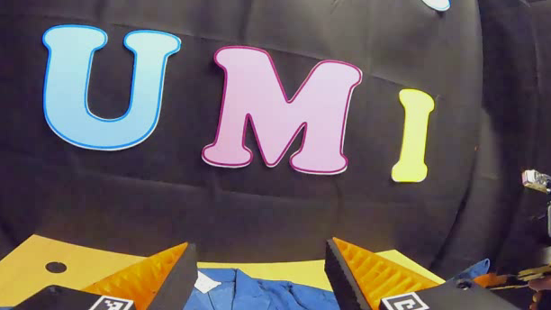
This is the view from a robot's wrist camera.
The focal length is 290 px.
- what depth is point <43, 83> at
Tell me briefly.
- It's 0.466 m away.
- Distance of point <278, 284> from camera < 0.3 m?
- No
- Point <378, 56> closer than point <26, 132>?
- No
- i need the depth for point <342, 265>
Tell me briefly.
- The camera is 0.121 m from point <342, 265>.
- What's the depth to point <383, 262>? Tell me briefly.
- 0.119 m or so.
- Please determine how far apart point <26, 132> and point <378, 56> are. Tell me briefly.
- Roughly 0.916 m.
